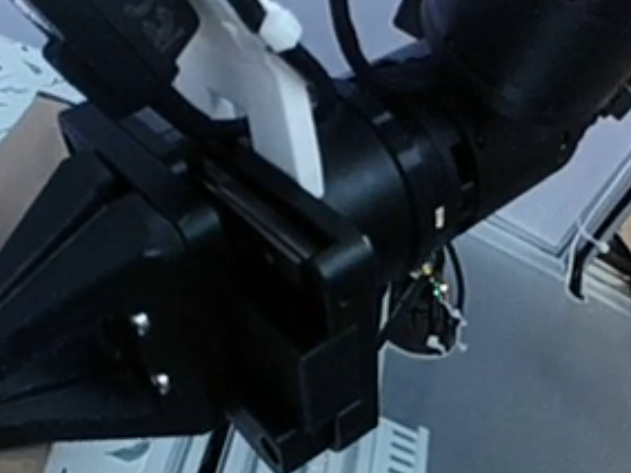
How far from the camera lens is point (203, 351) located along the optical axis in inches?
6.74

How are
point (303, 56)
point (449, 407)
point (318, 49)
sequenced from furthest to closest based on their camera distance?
point (318, 49)
point (449, 407)
point (303, 56)

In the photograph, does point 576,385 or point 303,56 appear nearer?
point 303,56

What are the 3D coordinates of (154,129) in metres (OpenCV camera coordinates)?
(-0.039, -0.026, 0.179)

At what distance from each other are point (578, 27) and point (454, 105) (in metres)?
0.049

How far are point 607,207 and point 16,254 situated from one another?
0.690 m

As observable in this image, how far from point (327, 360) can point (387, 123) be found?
0.063m

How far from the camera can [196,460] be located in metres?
0.409

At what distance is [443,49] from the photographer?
0.181 metres

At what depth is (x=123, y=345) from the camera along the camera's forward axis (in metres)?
0.175

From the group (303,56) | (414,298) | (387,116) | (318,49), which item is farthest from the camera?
(318,49)

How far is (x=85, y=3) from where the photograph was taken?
4.64 inches

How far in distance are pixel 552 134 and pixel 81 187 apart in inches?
5.06

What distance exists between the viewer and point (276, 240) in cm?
15.4

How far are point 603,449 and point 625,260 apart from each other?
1.088 feet

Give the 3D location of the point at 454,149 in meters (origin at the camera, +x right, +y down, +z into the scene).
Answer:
(0.036, -0.023, 0.196)

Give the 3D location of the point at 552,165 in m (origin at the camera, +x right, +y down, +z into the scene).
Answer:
(0.072, -0.022, 0.224)

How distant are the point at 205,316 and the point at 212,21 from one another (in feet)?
0.209

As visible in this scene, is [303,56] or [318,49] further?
[318,49]

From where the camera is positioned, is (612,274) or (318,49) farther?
(612,274)

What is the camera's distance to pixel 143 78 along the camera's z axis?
132mm

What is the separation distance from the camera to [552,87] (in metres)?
0.169

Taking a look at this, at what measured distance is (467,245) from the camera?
710 millimetres
